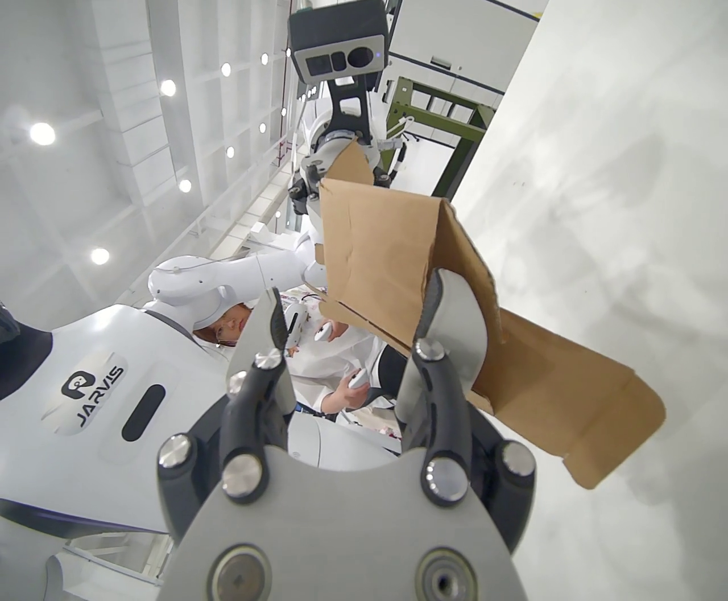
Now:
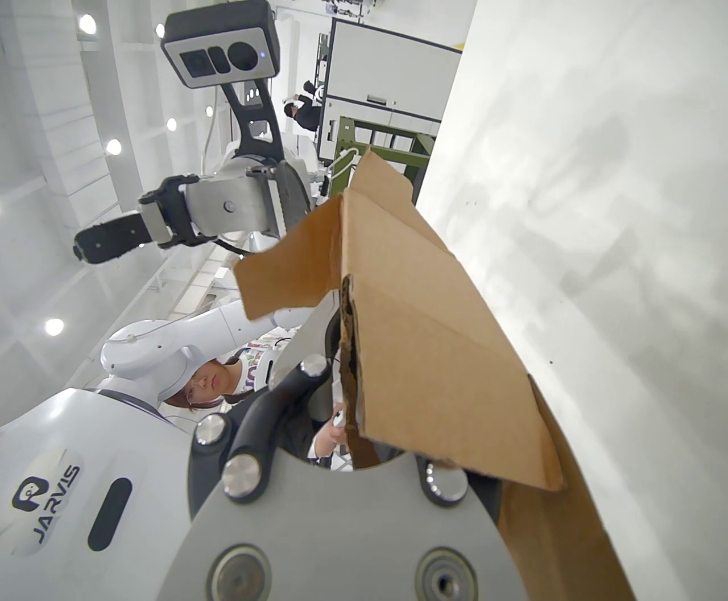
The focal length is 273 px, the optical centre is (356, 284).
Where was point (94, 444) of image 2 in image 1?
[137, 352]
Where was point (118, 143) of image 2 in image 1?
[172, 84]
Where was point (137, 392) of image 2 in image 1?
[176, 318]
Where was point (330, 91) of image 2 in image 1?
[392, 48]
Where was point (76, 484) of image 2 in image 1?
[118, 383]
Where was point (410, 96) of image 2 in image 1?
[475, 64]
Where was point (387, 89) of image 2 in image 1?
[454, 53]
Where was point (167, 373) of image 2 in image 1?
[204, 305]
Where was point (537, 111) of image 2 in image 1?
[601, 96]
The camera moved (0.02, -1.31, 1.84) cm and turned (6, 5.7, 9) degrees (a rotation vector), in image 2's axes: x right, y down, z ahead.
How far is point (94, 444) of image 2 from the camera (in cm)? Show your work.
Match in image 1: (137, 352)
Lens distortion: too large to triangulate
Depth by eye ≈ 28.3 cm
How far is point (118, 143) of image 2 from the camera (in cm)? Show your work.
Match in image 1: (172, 84)
Lens distortion: too large to triangulate
Depth by eye ≈ 379.3 cm
